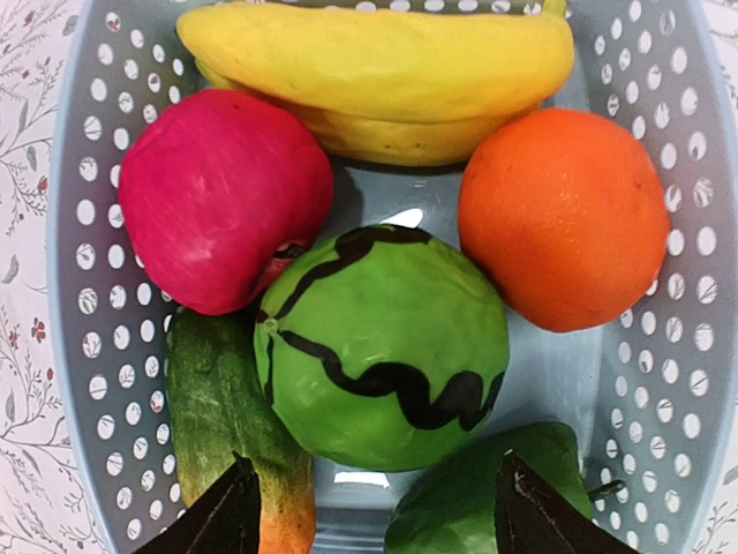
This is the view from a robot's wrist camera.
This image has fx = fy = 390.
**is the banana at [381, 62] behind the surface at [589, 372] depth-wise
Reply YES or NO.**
NO

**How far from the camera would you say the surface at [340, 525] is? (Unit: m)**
I'd say 0.175 m.

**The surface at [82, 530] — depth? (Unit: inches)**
Depth: 7.6 in.

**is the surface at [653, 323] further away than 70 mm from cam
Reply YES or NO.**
YES

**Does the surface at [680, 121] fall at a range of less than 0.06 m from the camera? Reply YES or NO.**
NO

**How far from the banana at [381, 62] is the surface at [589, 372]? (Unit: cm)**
It comes to 15.8 cm.

